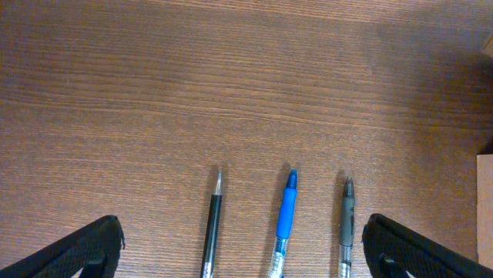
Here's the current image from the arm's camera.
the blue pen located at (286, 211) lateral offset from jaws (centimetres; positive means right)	+3.4
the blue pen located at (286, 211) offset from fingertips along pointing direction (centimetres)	9.0
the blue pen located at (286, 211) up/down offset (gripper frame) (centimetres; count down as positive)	+7.4
